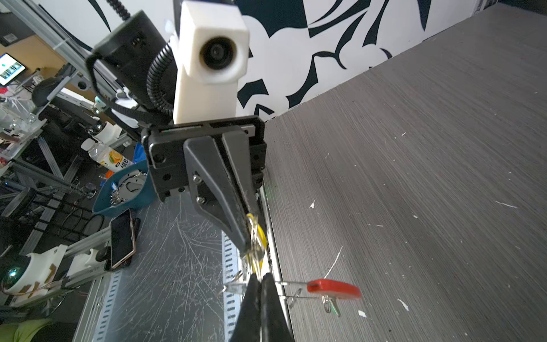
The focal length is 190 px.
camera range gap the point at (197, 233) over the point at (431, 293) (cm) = 22.8
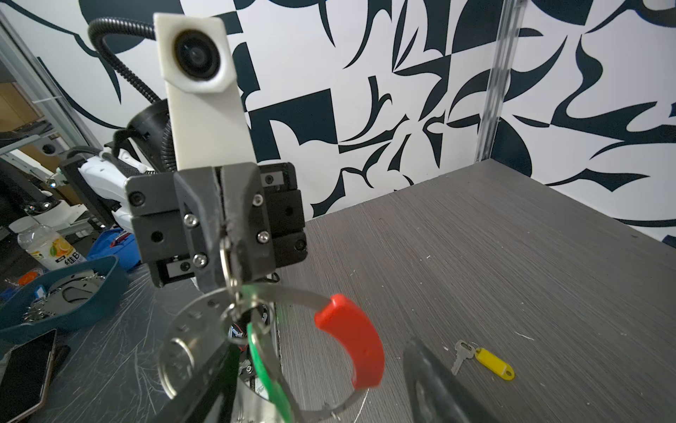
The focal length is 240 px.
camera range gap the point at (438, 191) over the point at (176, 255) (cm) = 52.3
